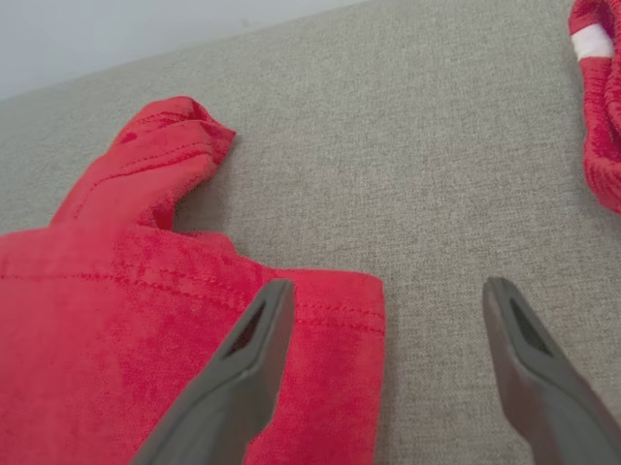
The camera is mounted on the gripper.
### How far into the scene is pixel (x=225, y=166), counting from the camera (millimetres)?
Approx. 236mm.

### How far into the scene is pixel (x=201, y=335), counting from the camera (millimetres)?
Approx. 138mm.

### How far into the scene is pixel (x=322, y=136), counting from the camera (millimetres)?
Approx. 224mm.

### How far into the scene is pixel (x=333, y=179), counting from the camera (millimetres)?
Approx. 204mm.

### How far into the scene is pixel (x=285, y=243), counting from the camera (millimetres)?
Approx. 194mm.

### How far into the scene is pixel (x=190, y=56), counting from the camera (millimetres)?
Approx. 335mm.

